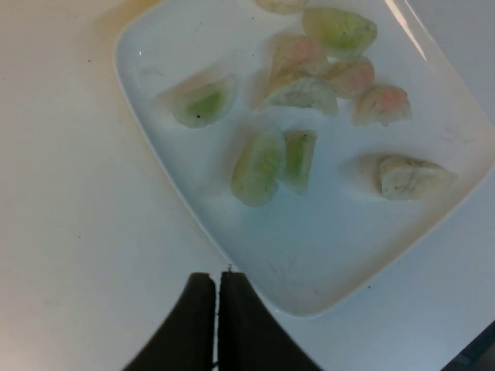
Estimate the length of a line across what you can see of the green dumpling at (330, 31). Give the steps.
True size ≈ 5.2 cm
Edges: (303, 25), (372, 41)
Apparent size = √((372 − 303)² + (41 − 25)²) = 71 px
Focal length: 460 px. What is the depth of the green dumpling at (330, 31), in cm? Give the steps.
Depth = focal length × true size / apparent size = 460 × 5.2 / 71 = 33.7 cm
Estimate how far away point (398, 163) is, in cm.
33.4
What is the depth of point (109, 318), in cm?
28.9
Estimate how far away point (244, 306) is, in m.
0.095
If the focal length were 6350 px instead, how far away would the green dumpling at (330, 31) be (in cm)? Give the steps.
Depth = focal length × true size / apparent size = 6350 × 5.2 / 71 = 465.1 cm
